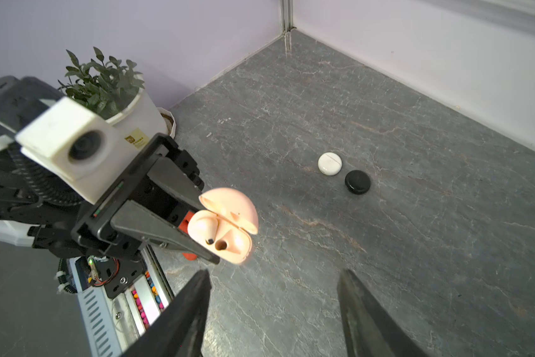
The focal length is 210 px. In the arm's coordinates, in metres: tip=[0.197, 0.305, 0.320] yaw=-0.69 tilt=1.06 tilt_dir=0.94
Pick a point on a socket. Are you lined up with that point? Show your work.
Socket: at (221, 244)
Where the gripper would land if it went straight down: (291, 303)
Offset right in the image ≈ -0.040 m
Offset up in the image ≈ 0.027 m
Image right, in the arm's axes = (cos(yaw), sin(yaw)) = (cos(-0.69), sin(-0.69)) = (0.771, -0.637)
Image up, in the arm's axes = (-sin(yaw), cos(yaw)) = (0.637, 0.771)
Move = offset right × image right + offset up × image up = -0.040 × (0.771, -0.637) + 0.027 × (0.637, 0.771) = (-0.014, 0.046) m
Goal = tip + move = (0.197, 0.305) + (-0.014, 0.046) = (0.183, 0.351) m
Length of the move = √((-0.014)² + 0.046²) = 0.048 m
Lined up (within 0.02 m)? 0.048 ≥ 0.02, so no
